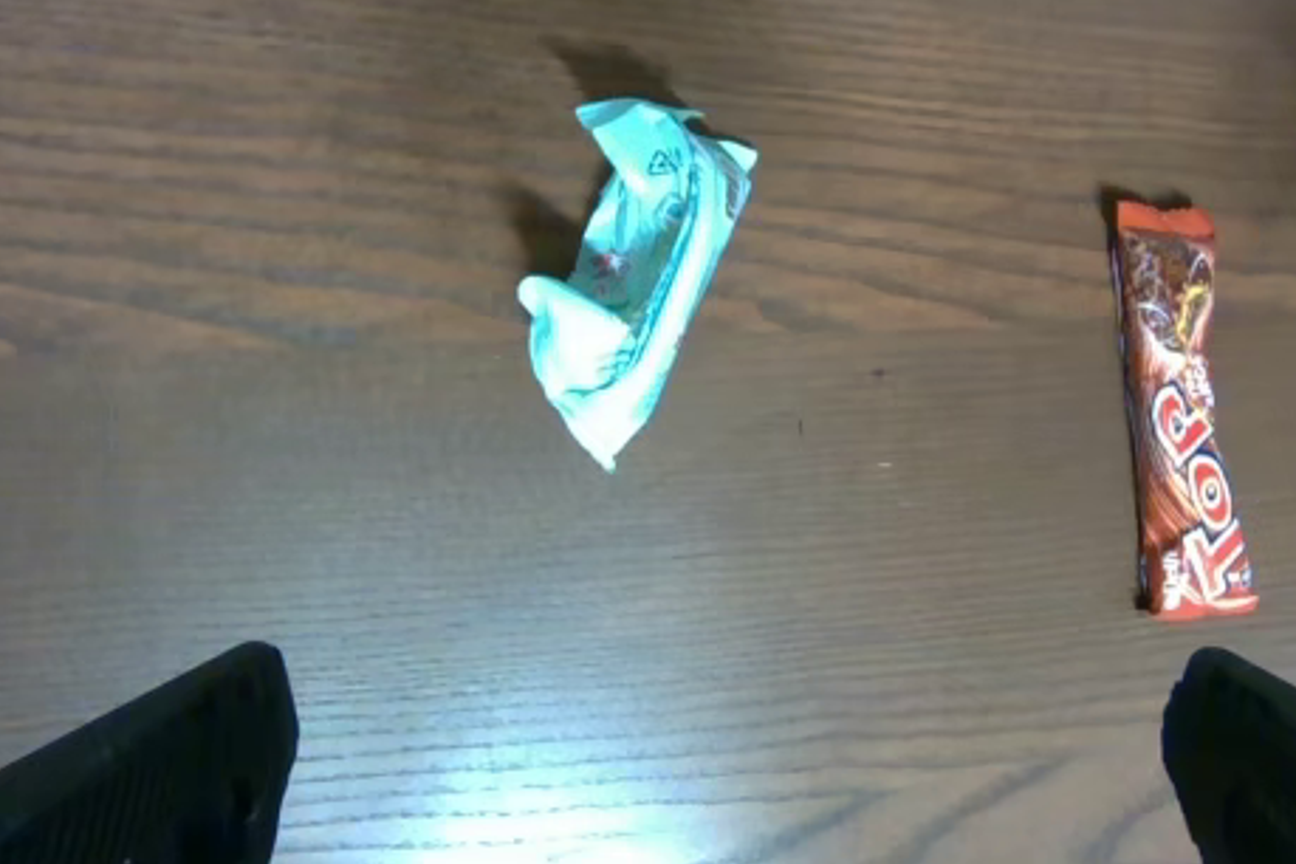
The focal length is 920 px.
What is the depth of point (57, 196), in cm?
28.5
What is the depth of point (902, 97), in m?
0.36
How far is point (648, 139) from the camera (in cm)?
29.0
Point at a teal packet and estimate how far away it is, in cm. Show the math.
Pixel: (608, 314)
Edge pixels: (555, 404), (681, 111)
Apparent size = sqrt((681 - 555)^2 + (404 - 111)^2) = 319 px
Real size ≈ 10.2 cm
Depth = focal length * real size / apparent size = 920 * 10.2 / 319 = 29.4 cm
